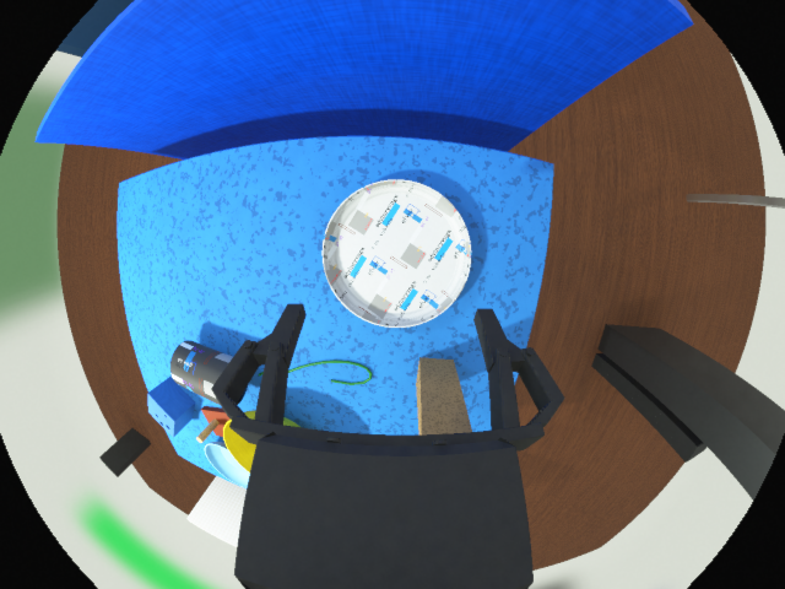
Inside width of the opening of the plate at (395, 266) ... 0.152 m
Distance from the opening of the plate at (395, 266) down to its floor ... 0.014 m
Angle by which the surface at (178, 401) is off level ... 90 deg
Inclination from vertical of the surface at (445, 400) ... 0 deg
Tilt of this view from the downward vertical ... 15 deg
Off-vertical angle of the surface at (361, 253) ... 90 deg
